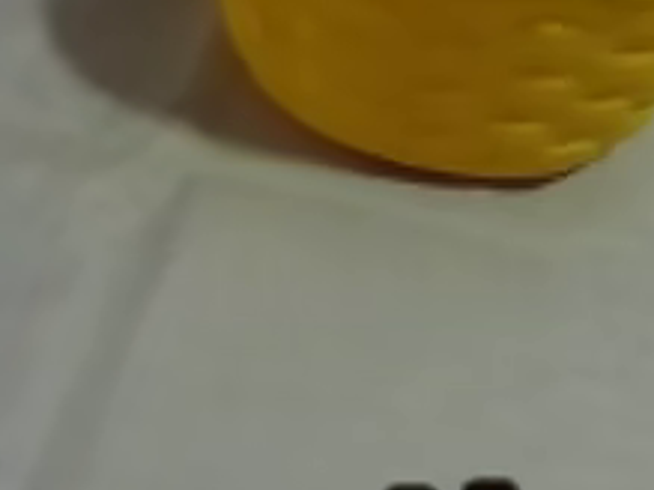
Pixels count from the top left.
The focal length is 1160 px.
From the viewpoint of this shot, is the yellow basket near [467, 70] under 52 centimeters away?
Yes
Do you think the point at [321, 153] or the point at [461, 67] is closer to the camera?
The point at [461, 67]
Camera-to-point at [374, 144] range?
Approx. 37.1 centimeters
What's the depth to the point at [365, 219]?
Approx. 37.6 centimeters
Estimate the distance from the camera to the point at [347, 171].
Approx. 38.6 centimeters
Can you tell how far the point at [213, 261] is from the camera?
Approx. 36.3 centimeters
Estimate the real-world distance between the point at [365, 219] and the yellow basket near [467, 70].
Approx. 6.9 centimeters
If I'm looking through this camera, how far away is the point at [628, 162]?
Approx. 39.5 centimeters
